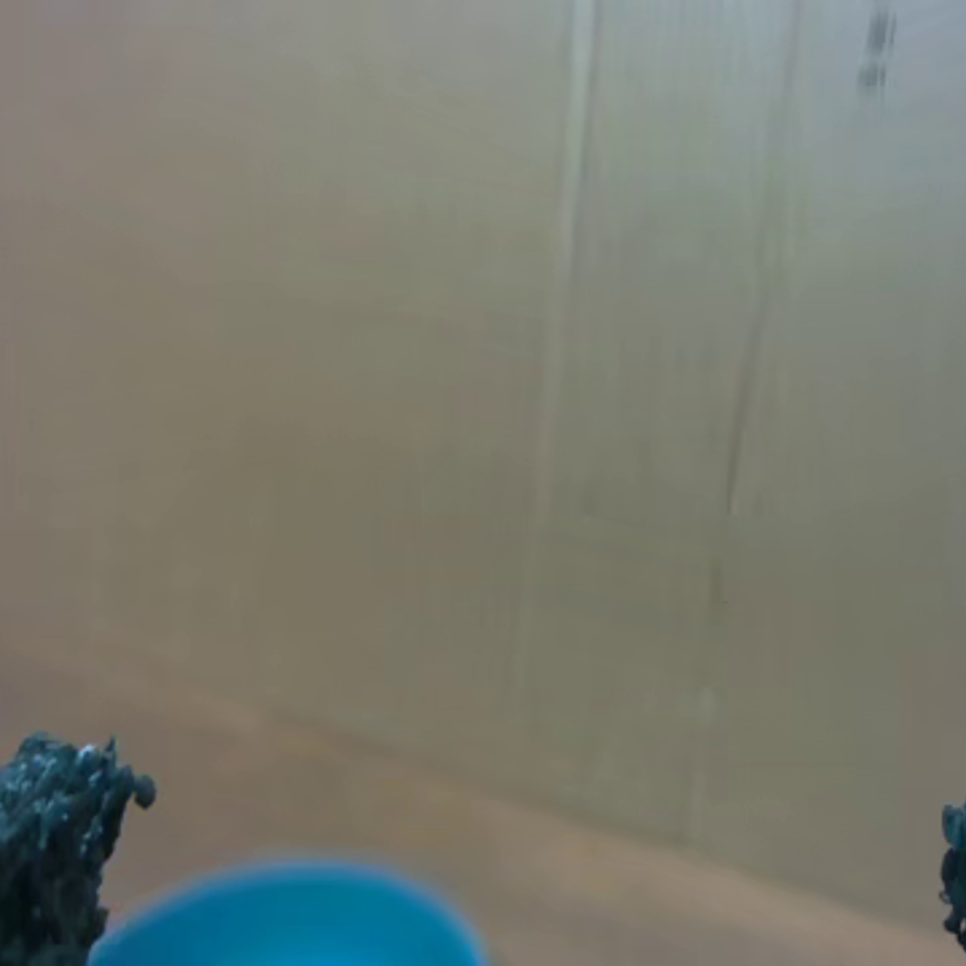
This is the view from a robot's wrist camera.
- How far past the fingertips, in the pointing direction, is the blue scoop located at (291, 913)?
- About 21.0 centimetres.
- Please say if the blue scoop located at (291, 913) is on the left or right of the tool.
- Left.
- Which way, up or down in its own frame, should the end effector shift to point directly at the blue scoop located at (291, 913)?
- Down.
